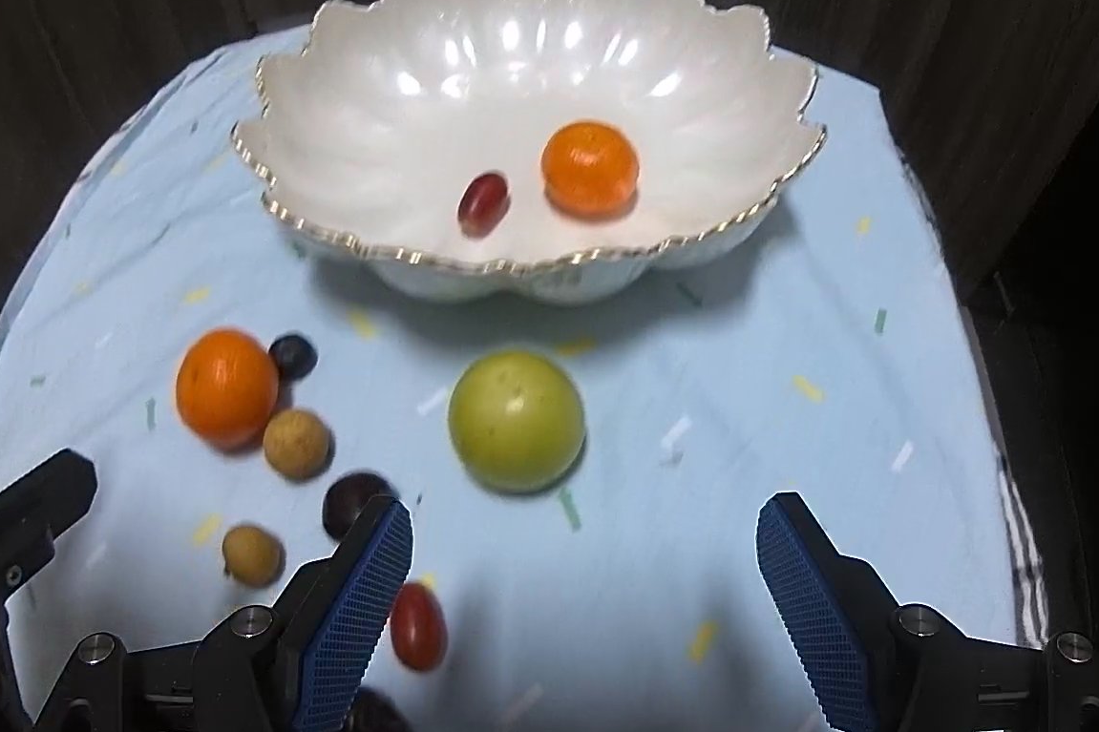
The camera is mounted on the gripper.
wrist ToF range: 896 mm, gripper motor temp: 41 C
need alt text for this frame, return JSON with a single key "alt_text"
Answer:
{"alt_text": "Robot gripper over a light blue tablecloth with assorted fruit and a white gold-rimmed bowl"}
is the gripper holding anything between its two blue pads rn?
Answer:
No, there's nothing gripped between the pads.
Before I do anything, I need to know how wide the round green fruit located at (517, 420) is.
Answer:
around 0.046 meters
Let me know the depth of the dark oblong fruit located at (373, 730).
Answer:
around 0.143 meters
I'd like the distance from the camera to the round green fruit located at (517, 420).
Answer:
around 0.184 meters
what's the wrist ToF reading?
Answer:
The wrist ToF reads 896 mm.
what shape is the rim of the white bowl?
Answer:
scalloped, with wavy petal-like edges
